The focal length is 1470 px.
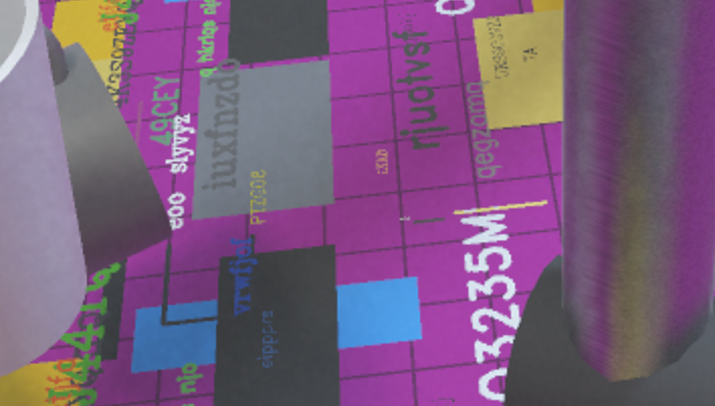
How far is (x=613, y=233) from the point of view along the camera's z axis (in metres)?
0.458

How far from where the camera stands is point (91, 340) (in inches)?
31.04

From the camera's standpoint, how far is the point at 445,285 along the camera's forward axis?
0.782 meters

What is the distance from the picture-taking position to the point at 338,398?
73.9 cm

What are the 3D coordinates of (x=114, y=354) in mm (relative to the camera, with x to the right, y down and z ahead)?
(-126, 79, 780)

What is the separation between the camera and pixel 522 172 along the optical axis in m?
0.835

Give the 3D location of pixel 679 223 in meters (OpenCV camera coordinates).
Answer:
(0.101, 0.006, 0.453)

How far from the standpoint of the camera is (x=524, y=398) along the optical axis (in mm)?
519

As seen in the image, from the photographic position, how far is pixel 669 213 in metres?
0.449

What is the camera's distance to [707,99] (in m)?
0.425

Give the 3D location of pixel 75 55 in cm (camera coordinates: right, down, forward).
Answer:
(-10.6, -5.6, 57.6)

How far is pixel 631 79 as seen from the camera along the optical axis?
418 millimetres
